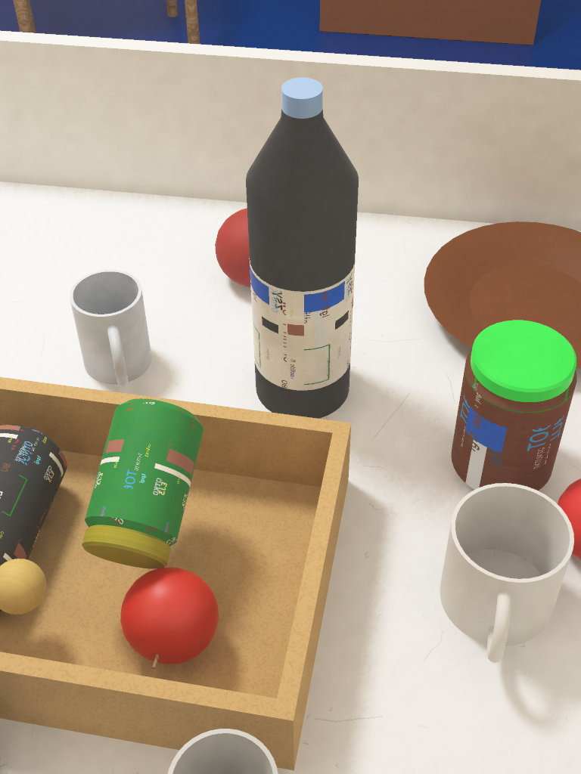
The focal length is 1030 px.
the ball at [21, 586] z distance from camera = 0.733 m
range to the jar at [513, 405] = 0.792 m
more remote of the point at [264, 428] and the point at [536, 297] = The point at [536, 297]
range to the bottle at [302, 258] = 0.804 m
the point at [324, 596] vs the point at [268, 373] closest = The point at [324, 596]
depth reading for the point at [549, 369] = 0.793 m
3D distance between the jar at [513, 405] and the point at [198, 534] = 0.275 m
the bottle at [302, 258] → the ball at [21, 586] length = 0.322 m
